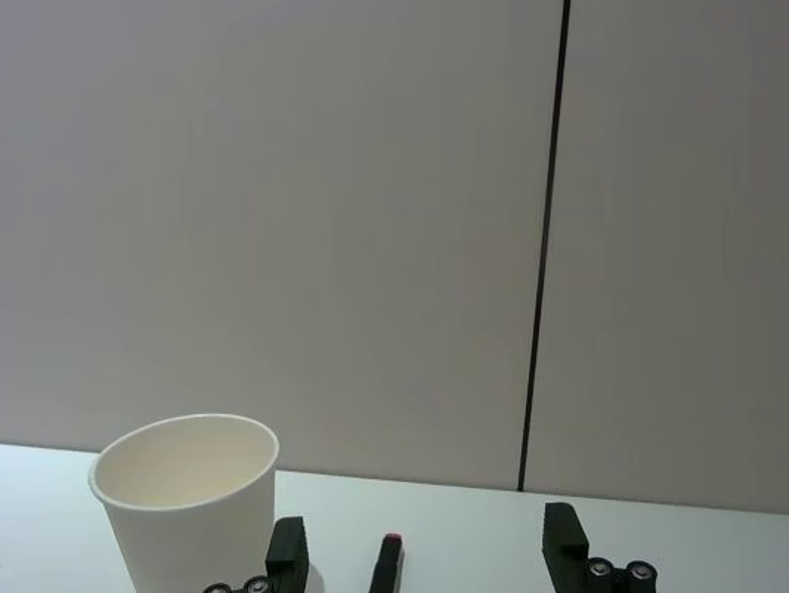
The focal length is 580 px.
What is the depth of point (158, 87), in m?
0.381
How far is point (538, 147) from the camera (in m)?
0.361
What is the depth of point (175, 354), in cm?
45.9
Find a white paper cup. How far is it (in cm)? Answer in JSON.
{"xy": [183, 487], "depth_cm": 33.5}
